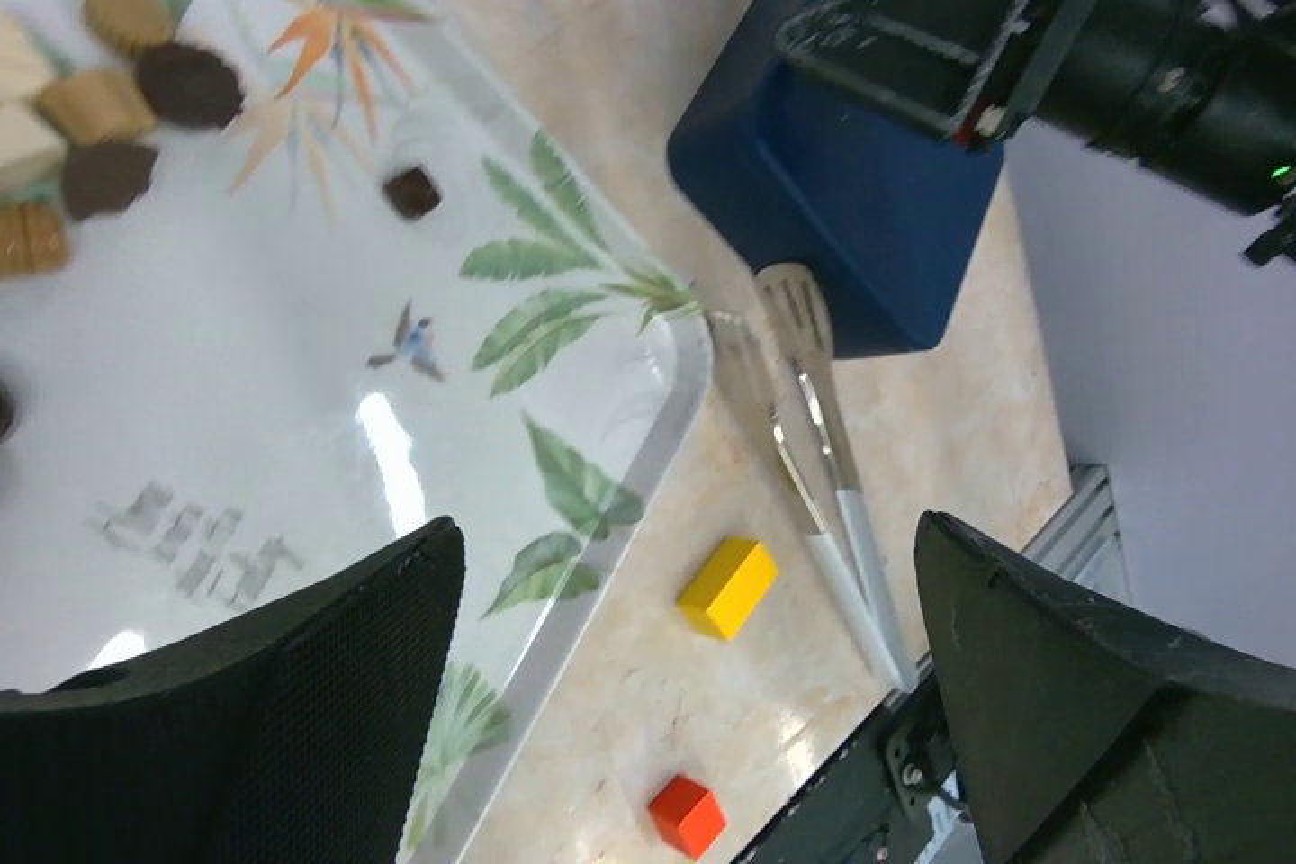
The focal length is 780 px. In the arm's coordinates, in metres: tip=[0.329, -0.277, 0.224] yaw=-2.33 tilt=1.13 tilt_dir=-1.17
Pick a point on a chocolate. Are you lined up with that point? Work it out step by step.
Chocolate: at (186, 80)
Going straight down, the gripper lands at: (358, 523)
Offset right in the picture ≈ -0.070 m
Offset up in the picture ≈ 0.142 m
Picture right, in the arm's axes = (cos(yaw), sin(yaw)) = (cos(-2.33), sin(-2.33)) = (-0.688, -0.725)
Picture up, in the arm's axes = (-sin(yaw), cos(yaw)) = (0.725, -0.688)
Move = offset right × picture right + offset up × picture up = -0.070 × (-0.688, -0.725) + 0.142 × (0.725, -0.688) = (0.151, -0.047) m
New position = tip + move = (0.329, -0.277) + (0.151, -0.047) = (0.480, -0.324) m
Distance to move = √(0.151² + (-0.047)²) = 0.158 m
Lined up (within 0.02 m)? 0.158 ≥ 0.02, so no
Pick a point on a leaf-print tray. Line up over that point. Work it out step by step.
Leaf-print tray: at (308, 373)
Going straight down, the gripper lands at: (358, 523)
Offset right in the picture ≈ -0.022 m
Offset up in the picture ≈ 0.055 m
Picture right, in the arm's axes = (cos(yaw), sin(yaw)) = (cos(-2.33), sin(-2.33)) = (-0.688, -0.725)
Picture up, in the arm's axes = (-sin(yaw), cos(yaw)) = (0.725, -0.688)
Move = offset right × picture right + offset up × picture up = -0.022 × (-0.688, -0.725) + 0.055 × (0.725, -0.688) = (0.055, -0.022) m
New position = tip + move = (0.329, -0.277) + (0.055, -0.022) = (0.384, -0.299) m
Distance to move = √(0.055² + (-0.022)²) = 0.059 m
Lined up to begin with (within 0.02 m)? 0.059 ≥ 0.02, so no
